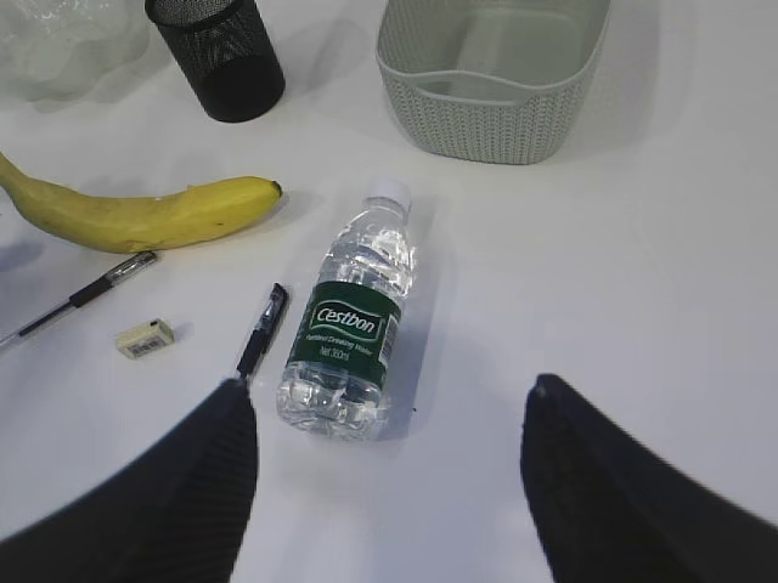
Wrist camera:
For someone facing the lens head-on, which arm, left or right, could reach the banana without crossing their body?
=> Right.
Along the camera's left-right direction, which way would the banana have to move to get farther from the bottle seen at 328,395: left or right?
=> Left.
